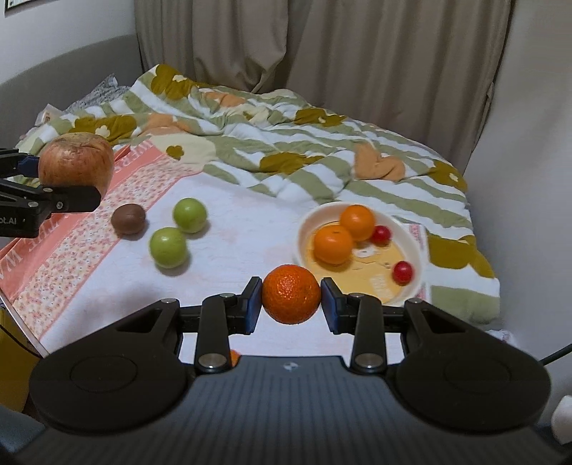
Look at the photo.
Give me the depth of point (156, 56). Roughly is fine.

136 centimetres

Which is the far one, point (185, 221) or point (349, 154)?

Point (349, 154)

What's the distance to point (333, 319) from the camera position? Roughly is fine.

10 centimetres

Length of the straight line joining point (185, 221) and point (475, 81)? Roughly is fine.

147 centimetres

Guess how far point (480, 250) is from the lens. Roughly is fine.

90 centimetres

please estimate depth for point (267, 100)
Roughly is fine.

126 centimetres

